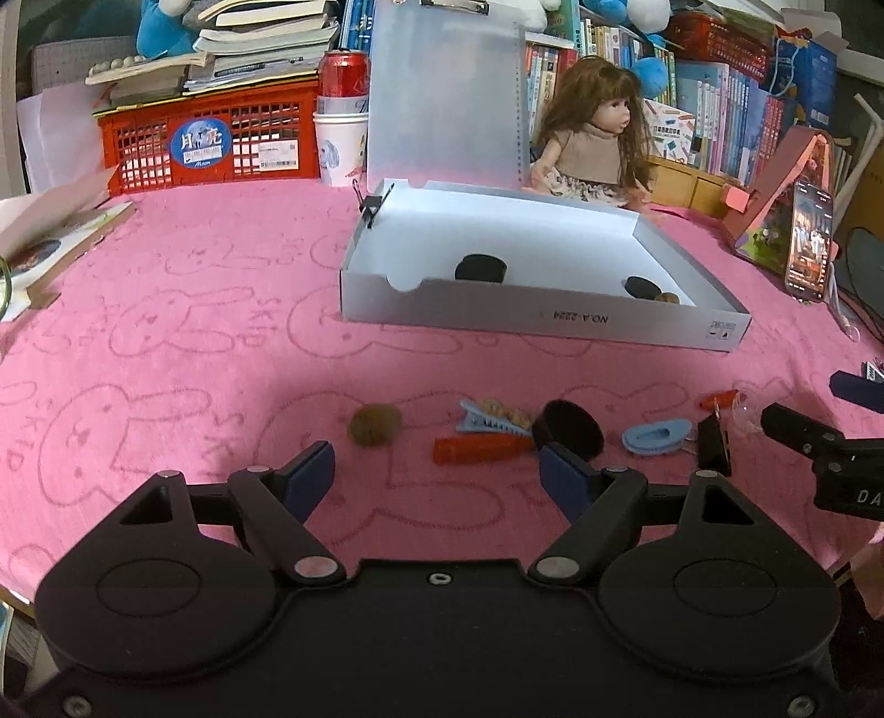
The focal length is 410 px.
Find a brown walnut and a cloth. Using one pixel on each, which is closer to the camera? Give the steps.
Brown walnut: pixel (374, 423), depth ≈ 17.3 cm
Cloth: pixel (165, 309), depth ≈ 24.5 cm
Depths: 17.3 < 24.5
Answer: brown walnut
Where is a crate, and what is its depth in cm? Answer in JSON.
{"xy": [220, 144], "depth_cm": 48.9}
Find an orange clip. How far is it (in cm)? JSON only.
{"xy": [477, 450], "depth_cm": 17.5}
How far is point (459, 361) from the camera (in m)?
0.23
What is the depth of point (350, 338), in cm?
23.9
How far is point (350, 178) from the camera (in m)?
0.50
